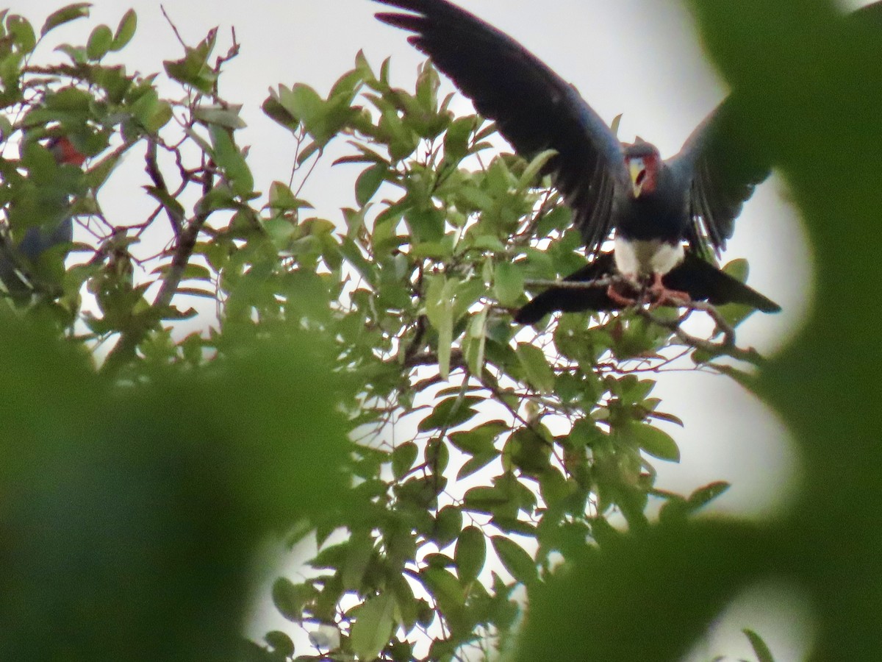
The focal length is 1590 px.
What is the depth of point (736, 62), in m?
0.868
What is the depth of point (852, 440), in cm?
86.9
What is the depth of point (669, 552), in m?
0.870
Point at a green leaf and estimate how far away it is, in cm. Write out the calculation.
Position in the image: (442, 318)
Opposite edges: (439, 276), (445, 379)
Span in pixels = sqrt((445 - 439)**2 + (379 - 276)**2) = 103 px
Physical span ~ 10.5 cm
Depth = focal length * physical span / span in pixels = 1590 * 10.5 / 103 = 162.1 cm
